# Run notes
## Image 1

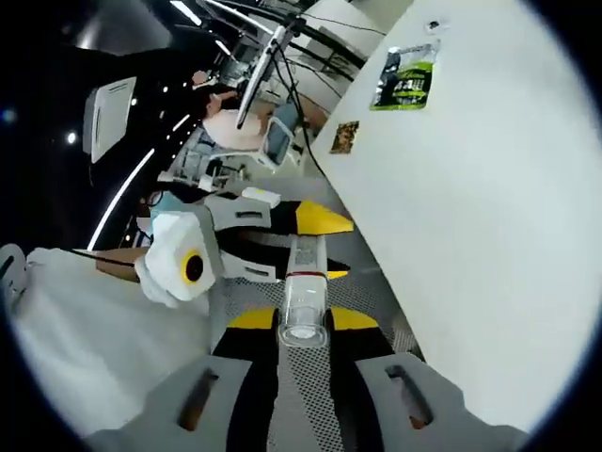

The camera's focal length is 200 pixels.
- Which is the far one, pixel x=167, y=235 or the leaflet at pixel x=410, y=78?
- The leaflet at pixel x=410, y=78
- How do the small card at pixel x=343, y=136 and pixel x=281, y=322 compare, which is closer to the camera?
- Pixel x=281, y=322
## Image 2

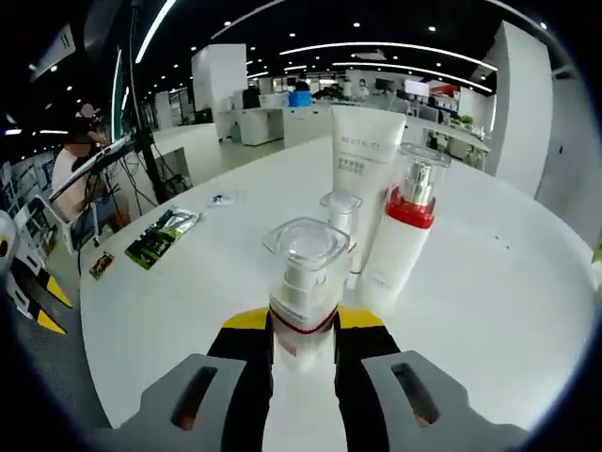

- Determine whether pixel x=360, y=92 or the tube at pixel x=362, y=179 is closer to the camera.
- The tube at pixel x=362, y=179
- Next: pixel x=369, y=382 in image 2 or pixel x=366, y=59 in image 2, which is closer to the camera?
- Pixel x=369, y=382 in image 2
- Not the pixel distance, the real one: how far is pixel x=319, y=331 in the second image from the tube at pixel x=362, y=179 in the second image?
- 10.8 centimeters
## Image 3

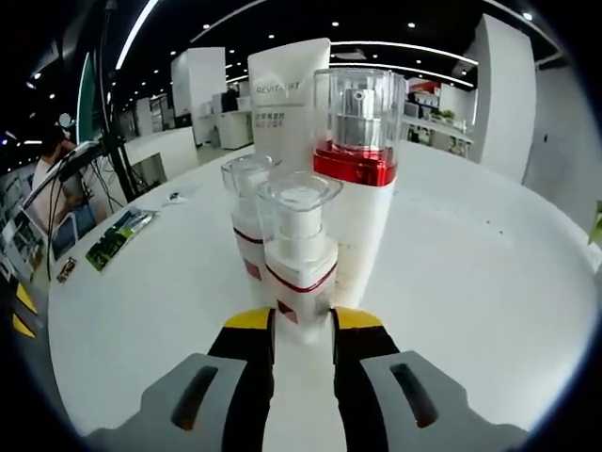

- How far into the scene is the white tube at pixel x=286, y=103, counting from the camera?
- 9.1 centimeters
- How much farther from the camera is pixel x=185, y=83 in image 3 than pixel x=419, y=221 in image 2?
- 292.9 centimeters
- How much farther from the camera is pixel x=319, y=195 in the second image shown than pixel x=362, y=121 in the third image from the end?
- 10.8 centimeters
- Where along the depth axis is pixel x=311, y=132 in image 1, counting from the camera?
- 182.9 centimeters
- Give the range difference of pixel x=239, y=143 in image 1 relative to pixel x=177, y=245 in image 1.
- 116.4 centimeters
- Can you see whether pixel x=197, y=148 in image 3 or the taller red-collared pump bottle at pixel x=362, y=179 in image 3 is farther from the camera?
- Pixel x=197, y=148 in image 3
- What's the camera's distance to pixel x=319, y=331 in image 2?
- 9.1 centimeters
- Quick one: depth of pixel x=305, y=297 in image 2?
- 7.5 centimeters
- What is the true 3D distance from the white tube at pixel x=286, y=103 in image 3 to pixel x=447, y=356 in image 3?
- 21.9 centimeters
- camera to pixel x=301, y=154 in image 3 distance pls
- 9.9 centimeters
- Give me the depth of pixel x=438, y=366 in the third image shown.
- 9.9 centimeters
